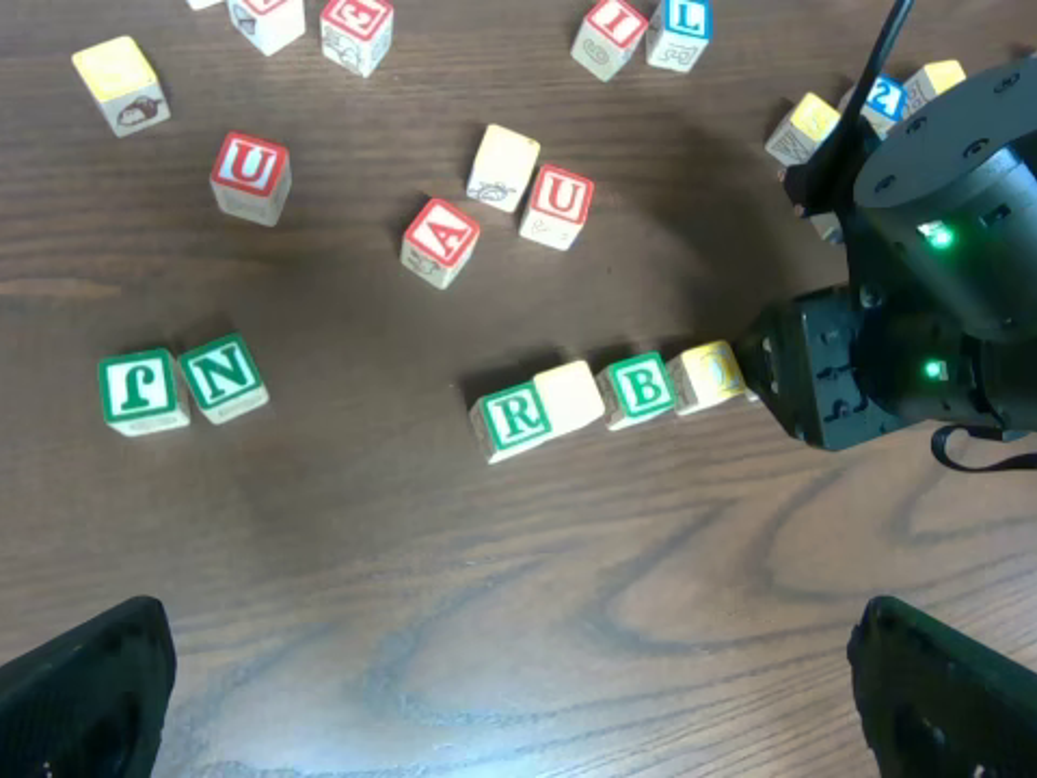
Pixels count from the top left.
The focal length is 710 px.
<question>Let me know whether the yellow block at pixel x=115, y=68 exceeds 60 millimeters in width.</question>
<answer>no</answer>
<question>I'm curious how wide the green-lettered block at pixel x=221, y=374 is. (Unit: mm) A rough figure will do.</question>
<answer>30 millimeters</answer>
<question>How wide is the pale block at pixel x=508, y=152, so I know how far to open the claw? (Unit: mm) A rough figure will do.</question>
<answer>30 millimeters</answer>
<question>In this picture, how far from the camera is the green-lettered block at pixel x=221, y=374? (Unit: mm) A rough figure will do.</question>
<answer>316 millimeters</answer>
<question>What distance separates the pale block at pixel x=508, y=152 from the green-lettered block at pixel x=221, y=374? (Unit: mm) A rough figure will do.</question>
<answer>187 millimeters</answer>
